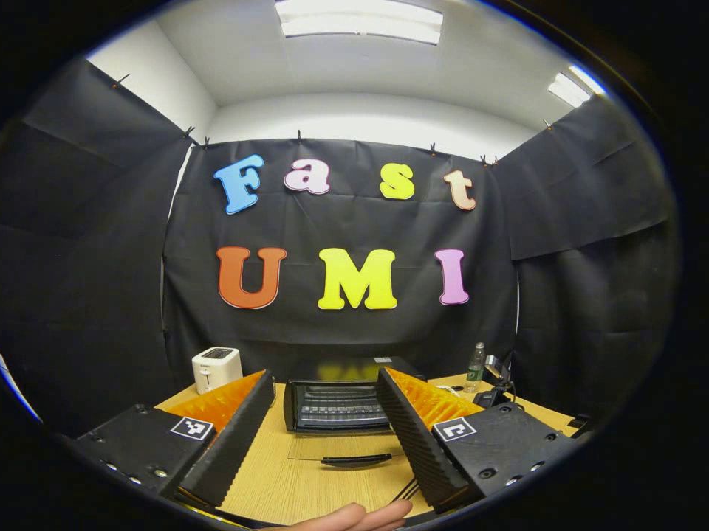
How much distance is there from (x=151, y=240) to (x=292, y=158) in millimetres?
783

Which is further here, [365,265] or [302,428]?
[365,265]

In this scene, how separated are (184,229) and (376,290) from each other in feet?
2.95

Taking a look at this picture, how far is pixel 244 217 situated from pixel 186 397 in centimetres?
83.3

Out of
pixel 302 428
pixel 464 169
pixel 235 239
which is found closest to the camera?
pixel 302 428

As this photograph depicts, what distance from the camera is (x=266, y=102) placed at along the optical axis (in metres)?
1.25

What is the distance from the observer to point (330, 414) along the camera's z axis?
0.48 m

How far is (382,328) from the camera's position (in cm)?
91.8

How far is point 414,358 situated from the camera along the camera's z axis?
91.0 cm

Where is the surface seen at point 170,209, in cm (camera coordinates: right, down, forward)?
(-84.4, -30.5, 82.1)

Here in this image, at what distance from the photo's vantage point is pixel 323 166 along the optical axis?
104.6cm

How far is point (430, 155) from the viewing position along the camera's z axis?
1157 mm

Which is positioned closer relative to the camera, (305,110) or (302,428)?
(302,428)

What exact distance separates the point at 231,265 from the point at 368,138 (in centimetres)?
108.2

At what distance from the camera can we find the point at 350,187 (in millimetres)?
1047

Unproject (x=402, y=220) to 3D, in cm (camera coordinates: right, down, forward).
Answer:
(22.7, -23.4, 106.0)

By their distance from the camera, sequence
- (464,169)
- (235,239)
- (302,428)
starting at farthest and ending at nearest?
(464,169)
(235,239)
(302,428)

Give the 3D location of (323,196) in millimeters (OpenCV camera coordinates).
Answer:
(-135, -351, 1007)

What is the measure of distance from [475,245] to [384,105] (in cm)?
128.7

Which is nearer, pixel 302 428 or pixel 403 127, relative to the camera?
pixel 302 428

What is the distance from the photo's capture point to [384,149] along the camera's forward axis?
3.679 feet

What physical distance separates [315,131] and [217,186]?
0.68m

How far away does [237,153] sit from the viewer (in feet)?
3.14
